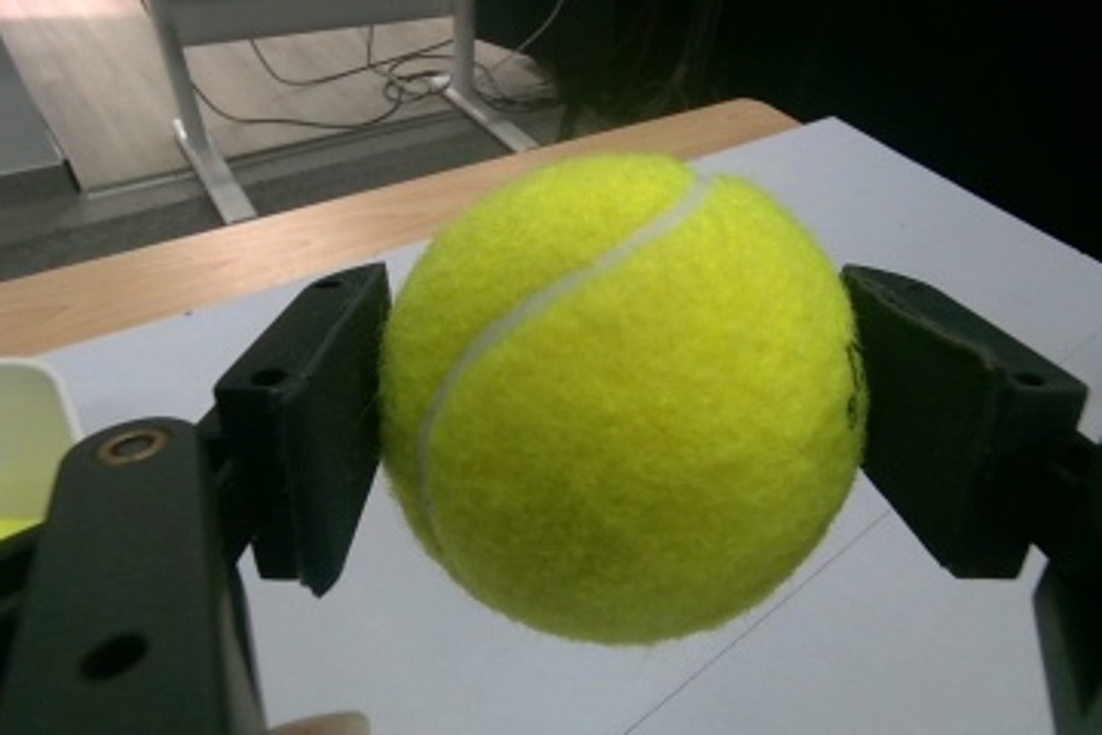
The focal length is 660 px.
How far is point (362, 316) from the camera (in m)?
0.10
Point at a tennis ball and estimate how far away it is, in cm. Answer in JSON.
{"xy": [625, 399], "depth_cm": 7.5}
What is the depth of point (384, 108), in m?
1.94
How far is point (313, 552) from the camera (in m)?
0.08
